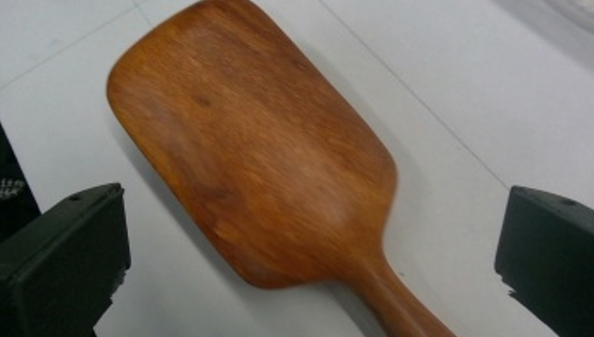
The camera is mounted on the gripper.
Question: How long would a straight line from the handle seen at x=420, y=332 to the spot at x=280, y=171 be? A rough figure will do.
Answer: 8 centimeters.

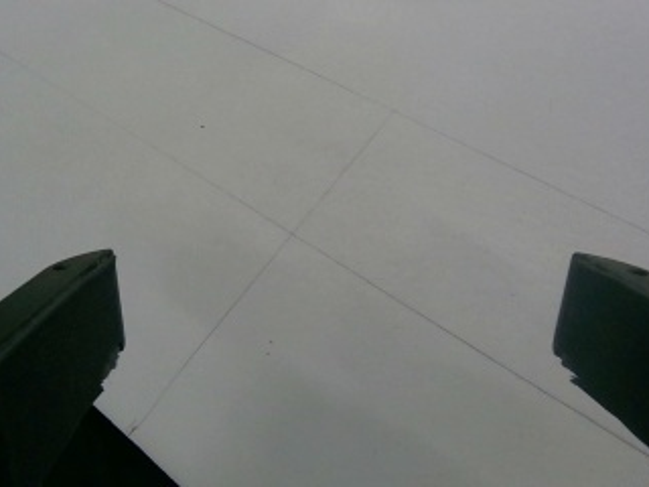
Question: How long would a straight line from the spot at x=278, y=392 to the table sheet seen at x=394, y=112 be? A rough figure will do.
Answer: 16 centimeters.

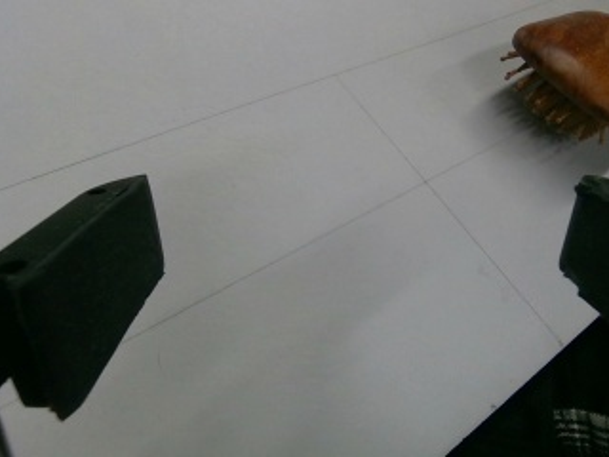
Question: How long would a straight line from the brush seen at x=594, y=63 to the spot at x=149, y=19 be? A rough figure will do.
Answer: 26 centimeters.

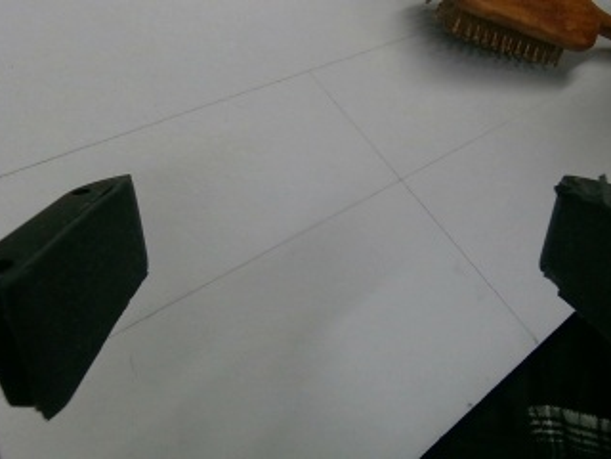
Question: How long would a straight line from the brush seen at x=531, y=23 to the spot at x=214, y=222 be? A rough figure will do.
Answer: 24 centimeters.

